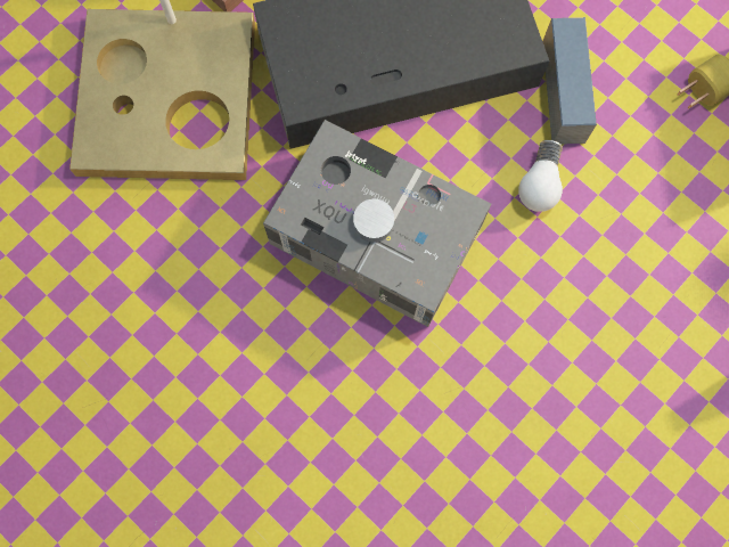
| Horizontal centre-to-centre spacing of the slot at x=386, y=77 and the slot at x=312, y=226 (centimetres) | 12.4 |
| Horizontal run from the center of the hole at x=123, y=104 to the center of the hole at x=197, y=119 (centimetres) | 5.6 |
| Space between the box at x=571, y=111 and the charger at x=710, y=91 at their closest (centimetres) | 6.9 |
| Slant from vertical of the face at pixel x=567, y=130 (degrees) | 2 |
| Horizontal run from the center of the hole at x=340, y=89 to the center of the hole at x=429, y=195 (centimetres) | 10.2 |
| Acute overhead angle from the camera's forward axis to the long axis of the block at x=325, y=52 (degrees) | 73 |
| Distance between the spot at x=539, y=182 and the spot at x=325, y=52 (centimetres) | 17.8 |
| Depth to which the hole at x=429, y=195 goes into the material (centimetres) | 0.5 |
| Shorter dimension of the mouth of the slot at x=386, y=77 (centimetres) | 0.8 |
